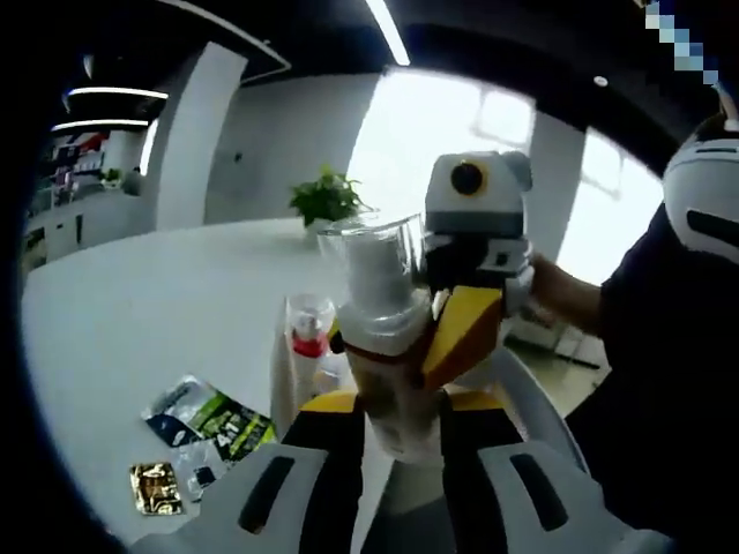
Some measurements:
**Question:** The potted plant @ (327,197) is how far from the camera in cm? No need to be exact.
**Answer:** about 100 centimetres

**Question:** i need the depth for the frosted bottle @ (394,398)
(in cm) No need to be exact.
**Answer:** about 9 centimetres

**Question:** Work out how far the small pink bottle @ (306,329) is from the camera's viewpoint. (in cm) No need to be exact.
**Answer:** about 20 centimetres

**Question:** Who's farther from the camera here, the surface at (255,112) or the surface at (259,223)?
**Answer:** the surface at (255,112)

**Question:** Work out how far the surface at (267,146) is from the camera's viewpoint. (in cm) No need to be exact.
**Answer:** about 226 centimetres

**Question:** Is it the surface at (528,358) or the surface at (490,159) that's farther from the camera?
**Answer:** the surface at (528,358)

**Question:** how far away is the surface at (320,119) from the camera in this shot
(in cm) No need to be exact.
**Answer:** about 214 centimetres

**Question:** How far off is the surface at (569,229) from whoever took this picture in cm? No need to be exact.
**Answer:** about 201 centimetres

